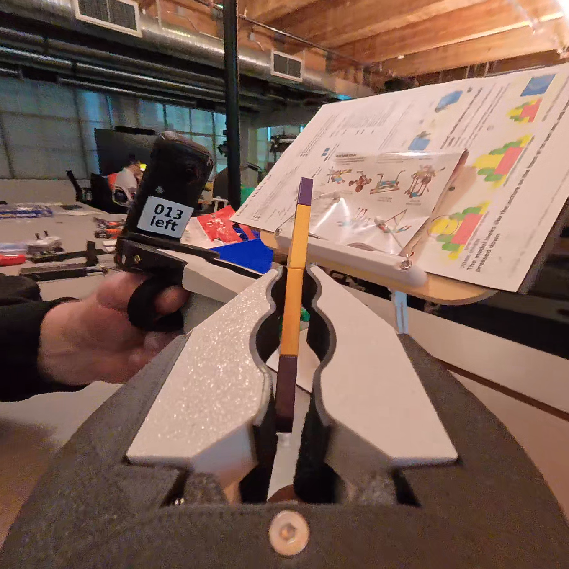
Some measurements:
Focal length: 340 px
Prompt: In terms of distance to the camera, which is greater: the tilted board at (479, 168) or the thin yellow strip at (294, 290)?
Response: tilted board

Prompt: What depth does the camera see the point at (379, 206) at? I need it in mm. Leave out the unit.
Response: 396

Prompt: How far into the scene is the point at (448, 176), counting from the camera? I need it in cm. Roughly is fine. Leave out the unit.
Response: 35

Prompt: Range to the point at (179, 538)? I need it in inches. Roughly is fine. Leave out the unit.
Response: 2

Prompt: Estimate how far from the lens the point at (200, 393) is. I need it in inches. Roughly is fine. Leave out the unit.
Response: 3

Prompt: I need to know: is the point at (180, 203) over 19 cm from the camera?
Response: Yes.

